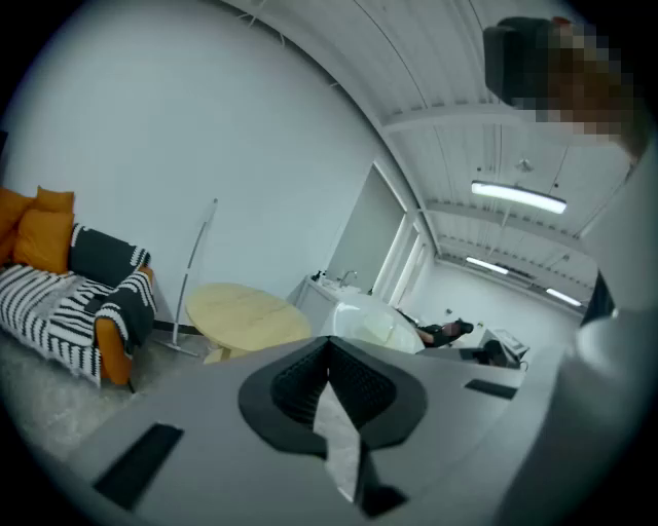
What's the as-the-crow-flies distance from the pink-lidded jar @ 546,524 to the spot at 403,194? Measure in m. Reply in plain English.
I can't find the pink-lidded jar in this picture.
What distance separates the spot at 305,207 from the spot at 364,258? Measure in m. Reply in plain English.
The segment joining the spot at 305,207 and the spot at 364,258 has a length of 1.22 metres.
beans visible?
no
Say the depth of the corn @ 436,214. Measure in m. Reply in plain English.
I can't find the corn in this picture.
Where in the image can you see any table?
248,313
